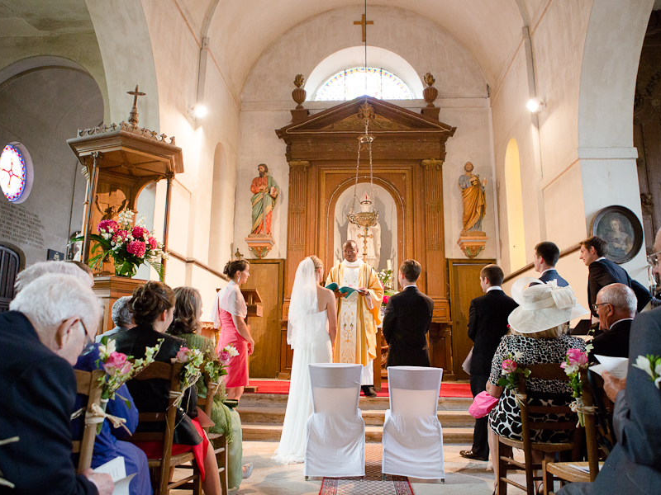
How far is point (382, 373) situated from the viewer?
345 inches

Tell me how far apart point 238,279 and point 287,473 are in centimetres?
177

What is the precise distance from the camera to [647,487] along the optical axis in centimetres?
145

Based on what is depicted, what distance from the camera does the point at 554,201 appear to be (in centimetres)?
712

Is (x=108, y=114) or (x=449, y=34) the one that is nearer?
(x=108, y=114)

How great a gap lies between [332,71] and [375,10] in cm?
151

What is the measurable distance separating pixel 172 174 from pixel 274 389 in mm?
3105

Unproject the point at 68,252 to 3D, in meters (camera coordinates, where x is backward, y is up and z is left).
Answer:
(-6.02, -0.05, 2.97)

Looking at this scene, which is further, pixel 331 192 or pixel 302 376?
pixel 331 192

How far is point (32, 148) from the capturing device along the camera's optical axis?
11.0 meters

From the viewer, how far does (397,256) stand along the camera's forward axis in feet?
33.2

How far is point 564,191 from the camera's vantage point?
6.78m

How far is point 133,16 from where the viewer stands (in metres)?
6.42

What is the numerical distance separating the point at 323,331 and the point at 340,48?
757cm

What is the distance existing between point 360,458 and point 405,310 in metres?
1.62

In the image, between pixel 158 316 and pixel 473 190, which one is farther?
pixel 473 190

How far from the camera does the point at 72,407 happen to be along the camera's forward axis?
1522mm

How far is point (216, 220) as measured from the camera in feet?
31.1

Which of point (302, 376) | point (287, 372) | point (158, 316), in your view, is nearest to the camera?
point (158, 316)

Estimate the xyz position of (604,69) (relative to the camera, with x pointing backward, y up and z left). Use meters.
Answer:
(-6.32, 2.14, -3.30)

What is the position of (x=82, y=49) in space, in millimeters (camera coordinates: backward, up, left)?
(-9010, 3362, 4218)

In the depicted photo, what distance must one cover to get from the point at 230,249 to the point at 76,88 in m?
5.01

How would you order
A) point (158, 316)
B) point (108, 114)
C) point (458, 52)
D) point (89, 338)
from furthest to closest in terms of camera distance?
point (458, 52) → point (108, 114) → point (158, 316) → point (89, 338)
